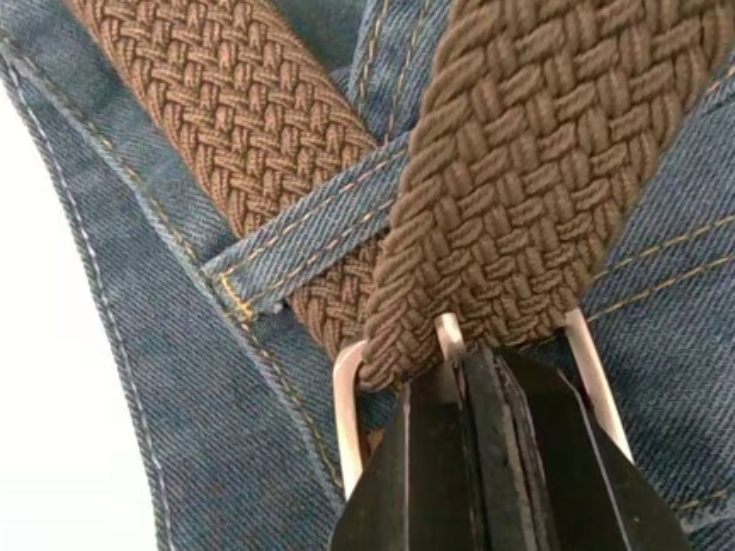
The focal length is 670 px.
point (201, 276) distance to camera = 4.5 in.
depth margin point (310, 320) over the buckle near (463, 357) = 1.0 in.
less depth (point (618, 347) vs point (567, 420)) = Point (567, 420).
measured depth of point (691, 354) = 3.6 in.
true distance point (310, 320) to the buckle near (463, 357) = 1.3 in.
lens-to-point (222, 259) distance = 4.4 in.
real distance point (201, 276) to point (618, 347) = 2.7 in.
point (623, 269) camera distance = 3.9 in.
